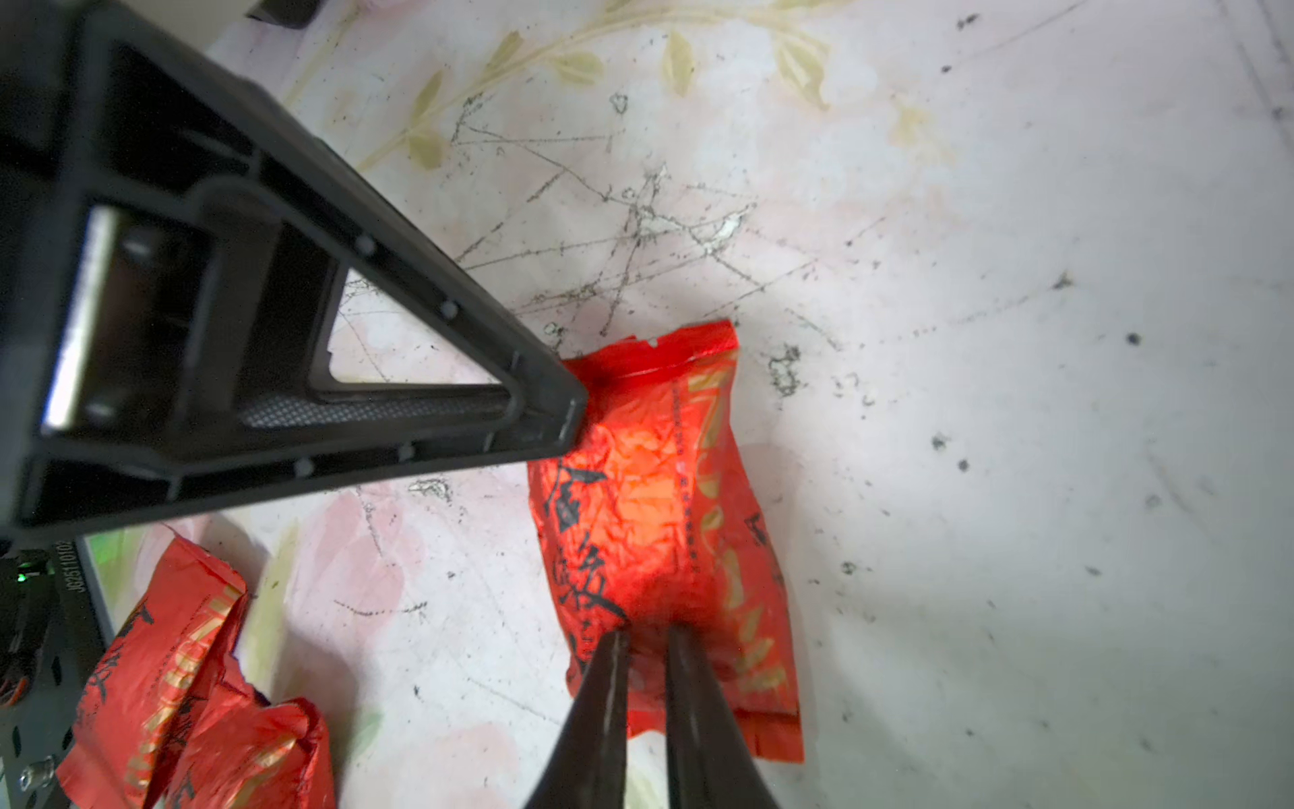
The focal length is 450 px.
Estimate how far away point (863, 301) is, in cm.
11.8
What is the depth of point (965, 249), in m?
0.111
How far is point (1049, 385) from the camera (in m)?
0.100
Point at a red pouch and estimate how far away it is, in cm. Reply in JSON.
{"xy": [644, 510], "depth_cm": 9.5}
